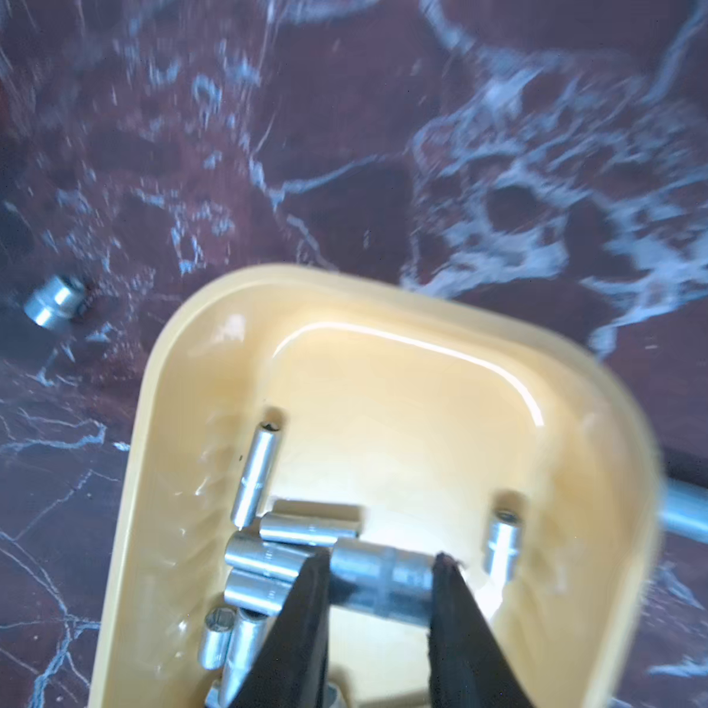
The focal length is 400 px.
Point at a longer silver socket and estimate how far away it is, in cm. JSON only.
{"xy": [285, 529], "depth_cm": 18.8}
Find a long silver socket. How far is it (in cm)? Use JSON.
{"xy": [265, 441], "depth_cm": 18.8}
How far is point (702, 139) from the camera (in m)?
0.160
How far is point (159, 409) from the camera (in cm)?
14.7
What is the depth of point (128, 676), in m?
0.166
